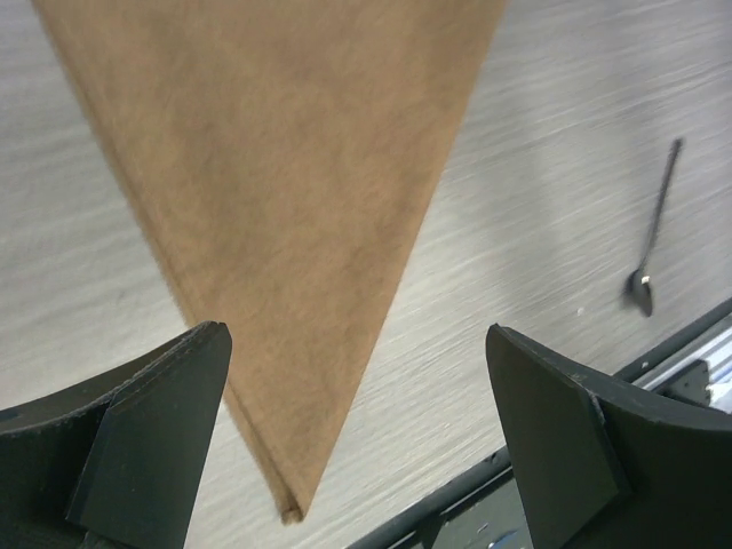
the plain brown fabric napkin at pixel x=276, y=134 left or right of hand:
Left.
TCP advance needed to reach the plain brown fabric napkin:
20.2cm.
